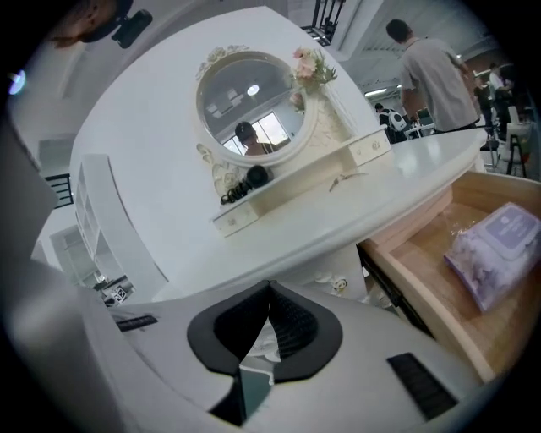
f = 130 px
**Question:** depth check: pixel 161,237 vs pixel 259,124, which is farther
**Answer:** pixel 161,237

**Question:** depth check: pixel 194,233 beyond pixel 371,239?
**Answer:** yes

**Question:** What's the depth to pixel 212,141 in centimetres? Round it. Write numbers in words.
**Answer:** forty-seven centimetres

